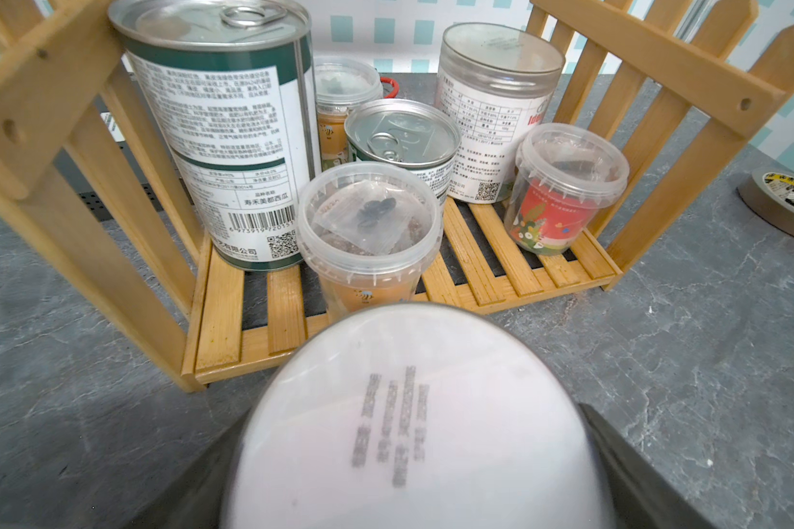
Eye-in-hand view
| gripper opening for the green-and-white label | 6.2 centimeters. |
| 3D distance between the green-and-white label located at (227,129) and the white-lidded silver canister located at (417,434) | 12.9 centimeters. |
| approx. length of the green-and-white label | 10.0 centimeters. |
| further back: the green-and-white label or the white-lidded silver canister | The green-and-white label. |
